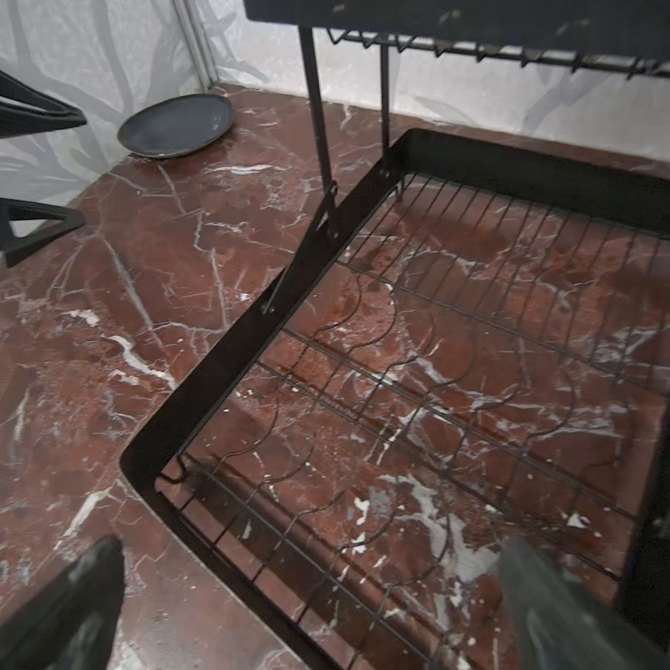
Question: Say how far the tool tip is from the dish rack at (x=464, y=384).
Answer: Roughly 26 cm.

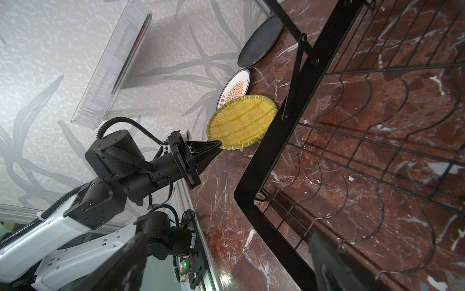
Question: Say how far the tool tip is from the woven yellow-green plate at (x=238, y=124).
Answer: Roughly 36 cm.

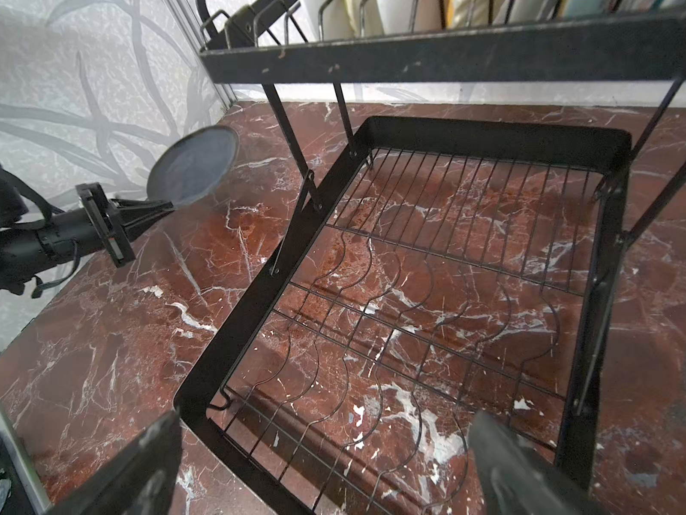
Question: Say how far the tool tip is from the dish rack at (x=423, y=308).
Answer: Roughly 25 cm.

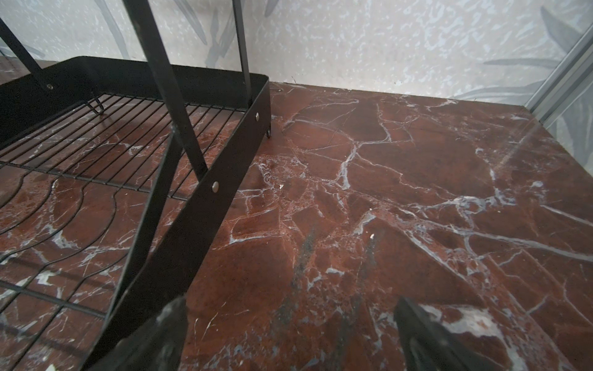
Question: Say how far the tool tip is from the black dish rack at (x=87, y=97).
Answer: Roughly 41 cm.

